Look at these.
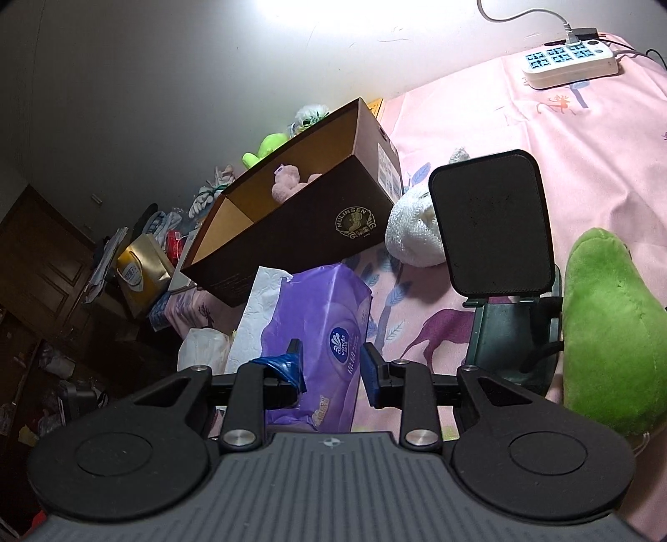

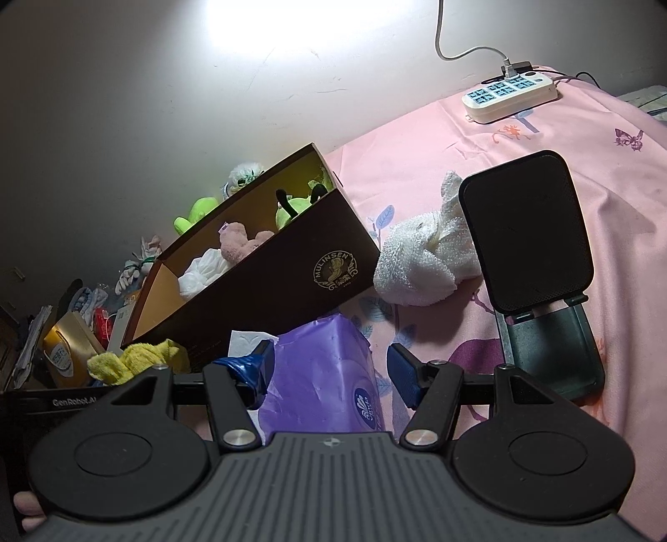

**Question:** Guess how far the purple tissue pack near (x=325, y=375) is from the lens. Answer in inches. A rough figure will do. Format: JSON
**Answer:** {"result_in": 8}

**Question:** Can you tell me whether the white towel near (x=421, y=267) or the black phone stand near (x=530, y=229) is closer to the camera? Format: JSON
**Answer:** {"result": "black phone stand"}

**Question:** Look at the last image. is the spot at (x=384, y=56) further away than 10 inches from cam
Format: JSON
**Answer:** {"result": true}

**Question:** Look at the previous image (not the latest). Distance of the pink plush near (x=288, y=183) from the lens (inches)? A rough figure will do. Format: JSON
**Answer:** {"result_in": 18}

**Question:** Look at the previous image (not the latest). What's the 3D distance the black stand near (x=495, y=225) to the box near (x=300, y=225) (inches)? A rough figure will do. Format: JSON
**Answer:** {"result_in": 9}

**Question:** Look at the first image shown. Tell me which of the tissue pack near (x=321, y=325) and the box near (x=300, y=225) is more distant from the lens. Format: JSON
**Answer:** {"result": "box"}

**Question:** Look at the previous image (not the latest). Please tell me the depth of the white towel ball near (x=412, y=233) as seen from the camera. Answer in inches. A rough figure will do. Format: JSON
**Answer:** {"result_in": 10}

